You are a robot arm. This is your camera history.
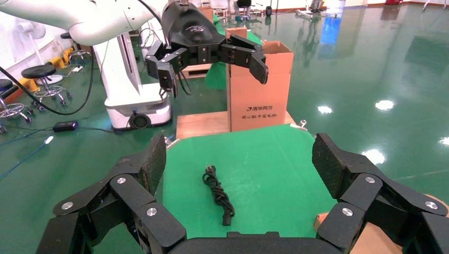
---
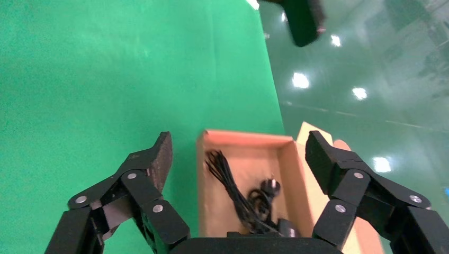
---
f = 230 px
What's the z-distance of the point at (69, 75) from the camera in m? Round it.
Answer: 0.34
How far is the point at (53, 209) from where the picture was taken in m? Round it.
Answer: 0.27
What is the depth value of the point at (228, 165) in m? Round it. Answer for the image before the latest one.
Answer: 0.77
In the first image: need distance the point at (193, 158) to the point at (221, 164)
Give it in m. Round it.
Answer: 0.11
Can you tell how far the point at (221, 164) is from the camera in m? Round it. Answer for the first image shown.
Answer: 0.77
